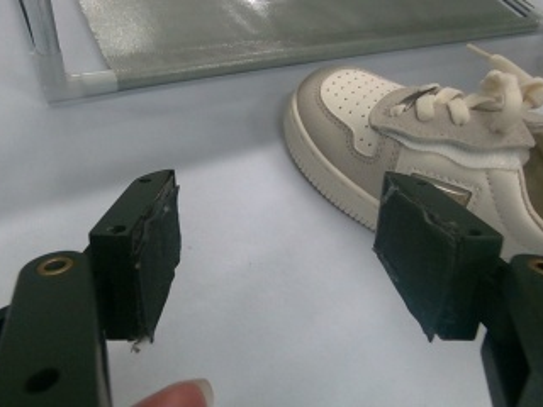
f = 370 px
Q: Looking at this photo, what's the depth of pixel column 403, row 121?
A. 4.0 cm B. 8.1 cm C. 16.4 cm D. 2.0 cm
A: C
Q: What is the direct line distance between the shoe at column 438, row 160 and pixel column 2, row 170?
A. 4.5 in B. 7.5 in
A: B
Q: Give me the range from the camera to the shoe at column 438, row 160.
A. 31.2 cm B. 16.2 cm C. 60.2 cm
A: B
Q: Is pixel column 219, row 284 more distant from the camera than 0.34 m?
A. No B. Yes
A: A
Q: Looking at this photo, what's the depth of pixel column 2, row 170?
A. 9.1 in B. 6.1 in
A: B
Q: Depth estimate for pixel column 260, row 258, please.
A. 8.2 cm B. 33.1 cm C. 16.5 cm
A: C
